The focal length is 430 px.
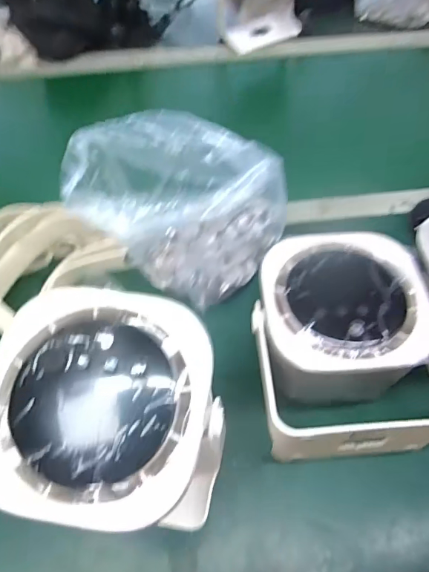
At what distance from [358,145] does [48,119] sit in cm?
69.6

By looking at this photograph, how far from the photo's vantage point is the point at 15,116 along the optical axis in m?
0.809

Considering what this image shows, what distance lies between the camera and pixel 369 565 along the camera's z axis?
0.331 m

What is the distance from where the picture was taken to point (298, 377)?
418 mm

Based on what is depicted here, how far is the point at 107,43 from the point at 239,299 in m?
0.678

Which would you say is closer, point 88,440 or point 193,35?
point 88,440

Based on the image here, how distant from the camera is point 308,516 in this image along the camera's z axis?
355 millimetres

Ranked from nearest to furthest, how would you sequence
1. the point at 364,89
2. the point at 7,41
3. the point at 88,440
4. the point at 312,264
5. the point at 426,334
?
the point at 88,440 < the point at 426,334 < the point at 312,264 < the point at 7,41 < the point at 364,89

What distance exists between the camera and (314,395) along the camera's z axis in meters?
0.420

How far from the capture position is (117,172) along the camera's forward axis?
0.447m

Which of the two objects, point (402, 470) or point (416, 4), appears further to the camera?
point (416, 4)

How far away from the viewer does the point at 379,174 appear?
105.9cm

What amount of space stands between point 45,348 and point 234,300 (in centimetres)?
23.1

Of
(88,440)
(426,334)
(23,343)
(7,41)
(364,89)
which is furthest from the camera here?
(364,89)

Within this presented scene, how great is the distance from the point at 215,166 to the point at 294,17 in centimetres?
60.2

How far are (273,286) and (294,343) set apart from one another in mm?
58

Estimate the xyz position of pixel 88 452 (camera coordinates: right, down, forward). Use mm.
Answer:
(-75, 100, 254)

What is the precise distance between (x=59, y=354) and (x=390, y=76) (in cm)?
93.8

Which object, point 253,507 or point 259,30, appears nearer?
point 253,507

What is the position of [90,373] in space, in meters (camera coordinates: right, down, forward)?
(-0.078, 0.056, 0.271)

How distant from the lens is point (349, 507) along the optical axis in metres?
0.357

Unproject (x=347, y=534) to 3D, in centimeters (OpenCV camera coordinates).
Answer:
(11.1, 20.8, 34.5)

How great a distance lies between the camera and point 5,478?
256 mm
